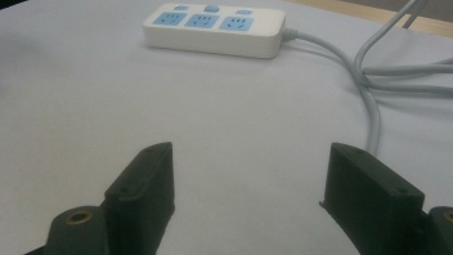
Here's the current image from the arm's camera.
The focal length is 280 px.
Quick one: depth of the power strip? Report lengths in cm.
Approx. 31.5 centimetres.
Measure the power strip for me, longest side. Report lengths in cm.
Approx. 16.3 centimetres.
